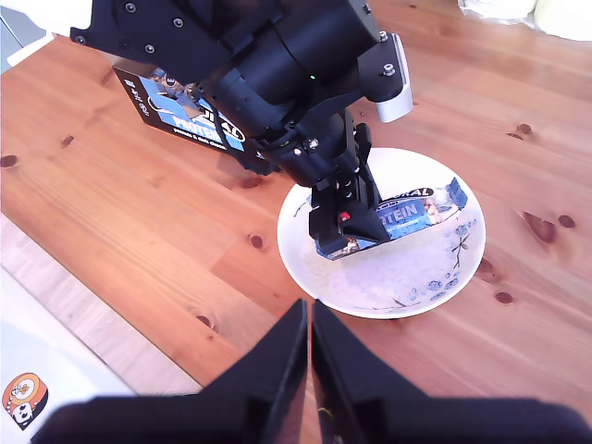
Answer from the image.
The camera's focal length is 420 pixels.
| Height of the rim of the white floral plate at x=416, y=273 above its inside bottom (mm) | 31 |
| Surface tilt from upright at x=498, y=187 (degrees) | 90 |
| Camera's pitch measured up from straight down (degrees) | 35 |
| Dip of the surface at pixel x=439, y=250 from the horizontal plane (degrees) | 7 |
